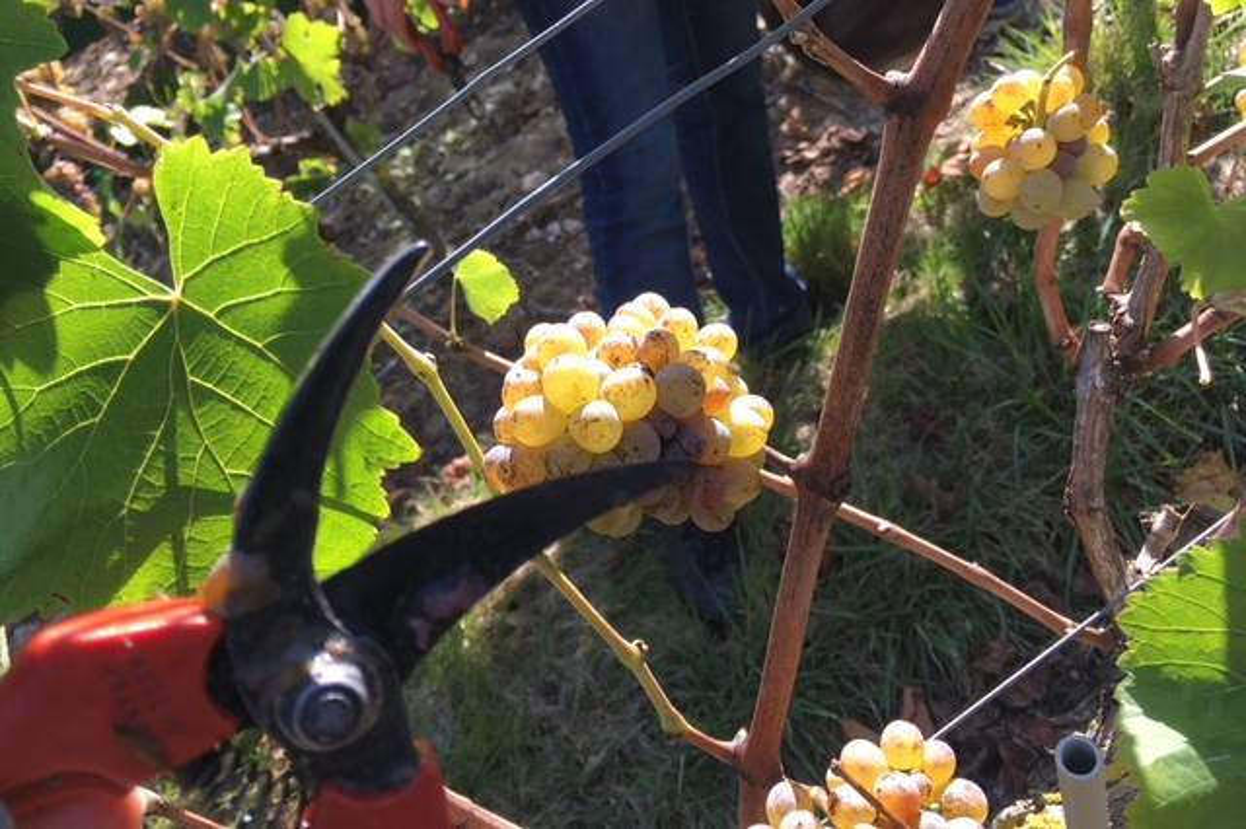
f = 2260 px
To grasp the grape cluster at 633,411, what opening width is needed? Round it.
3 inches.
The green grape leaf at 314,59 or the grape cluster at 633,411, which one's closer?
The grape cluster.
